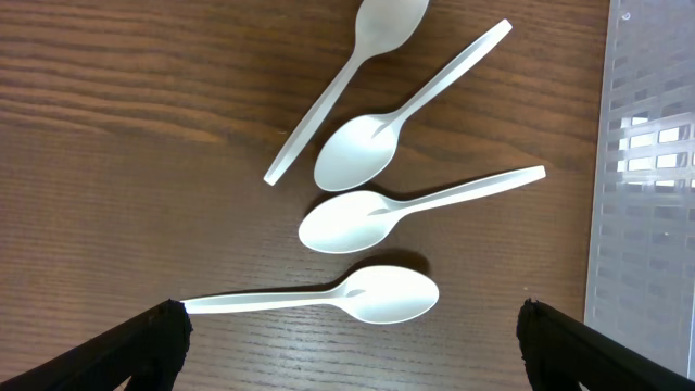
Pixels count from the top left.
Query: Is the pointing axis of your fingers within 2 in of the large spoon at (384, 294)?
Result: no
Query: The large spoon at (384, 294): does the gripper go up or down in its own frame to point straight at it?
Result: Move down.
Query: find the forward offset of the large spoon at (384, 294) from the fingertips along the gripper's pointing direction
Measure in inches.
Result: Estimated 4.1 in.
